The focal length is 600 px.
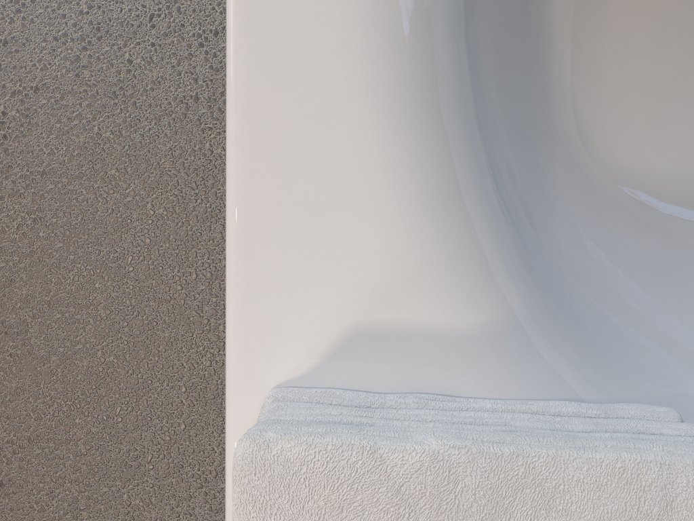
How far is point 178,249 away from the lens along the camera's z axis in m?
0.96

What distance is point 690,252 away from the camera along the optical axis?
2.89ft

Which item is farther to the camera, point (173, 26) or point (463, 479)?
point (173, 26)

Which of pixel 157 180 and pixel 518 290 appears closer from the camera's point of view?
pixel 518 290

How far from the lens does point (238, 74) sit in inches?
18.0

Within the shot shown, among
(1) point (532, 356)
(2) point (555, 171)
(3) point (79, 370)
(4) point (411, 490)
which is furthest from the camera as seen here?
(3) point (79, 370)

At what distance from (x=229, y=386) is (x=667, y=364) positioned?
461 millimetres

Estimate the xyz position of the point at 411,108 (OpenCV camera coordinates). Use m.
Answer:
(0.05, -0.11, 0.47)

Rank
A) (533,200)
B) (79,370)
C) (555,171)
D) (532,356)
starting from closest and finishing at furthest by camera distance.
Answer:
(532,356) < (533,200) < (555,171) < (79,370)

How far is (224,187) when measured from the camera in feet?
3.15

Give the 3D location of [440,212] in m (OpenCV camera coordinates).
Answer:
(0.07, -0.03, 0.47)

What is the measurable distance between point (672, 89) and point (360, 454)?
34.2 inches

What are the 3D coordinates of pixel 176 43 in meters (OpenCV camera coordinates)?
(-0.27, -0.34, 0.96)

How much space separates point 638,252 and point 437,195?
20.1 inches

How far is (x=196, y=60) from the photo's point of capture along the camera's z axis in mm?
963

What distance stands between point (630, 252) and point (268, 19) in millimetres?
621

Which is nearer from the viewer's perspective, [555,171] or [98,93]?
[555,171]

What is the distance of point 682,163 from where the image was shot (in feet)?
3.06

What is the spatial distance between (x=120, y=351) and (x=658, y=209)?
0.87 meters

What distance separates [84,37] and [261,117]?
0.67m

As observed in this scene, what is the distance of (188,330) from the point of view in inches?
37.8

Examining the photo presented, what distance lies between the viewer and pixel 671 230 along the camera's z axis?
908 mm

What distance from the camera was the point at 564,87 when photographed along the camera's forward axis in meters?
0.91
